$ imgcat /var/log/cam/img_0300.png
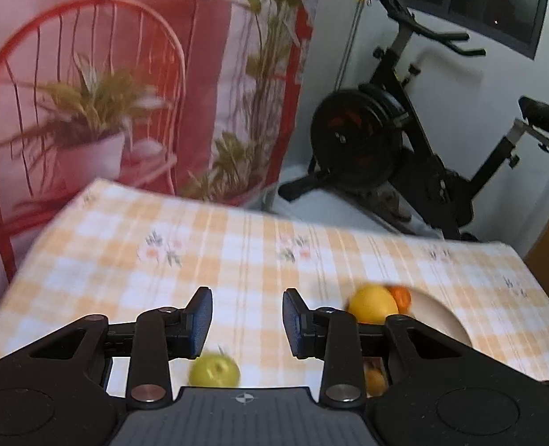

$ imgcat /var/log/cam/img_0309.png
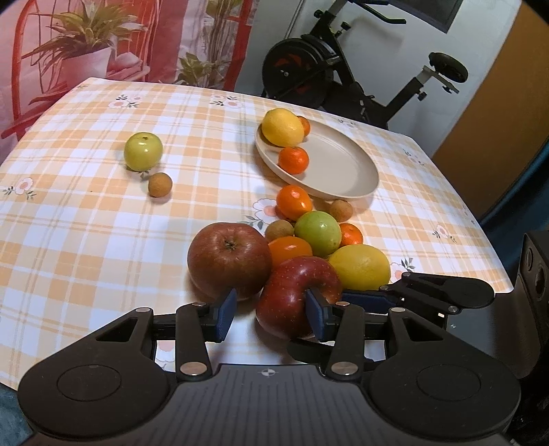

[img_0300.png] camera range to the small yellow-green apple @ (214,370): 26.5 cm.
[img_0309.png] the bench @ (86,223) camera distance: 21.1 cm.
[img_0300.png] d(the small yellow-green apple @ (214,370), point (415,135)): 124.5 cm.
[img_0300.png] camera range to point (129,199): 49.3 cm.
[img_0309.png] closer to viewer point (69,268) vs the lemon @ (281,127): Point (69,268).
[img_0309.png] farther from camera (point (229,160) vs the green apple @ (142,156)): Point (229,160).
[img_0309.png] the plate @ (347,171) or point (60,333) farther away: The plate @ (347,171).
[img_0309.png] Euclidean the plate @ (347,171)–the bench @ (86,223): 36.2 cm.
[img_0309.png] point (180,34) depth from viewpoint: 58.4 cm.
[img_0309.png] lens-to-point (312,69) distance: 116.6 cm.
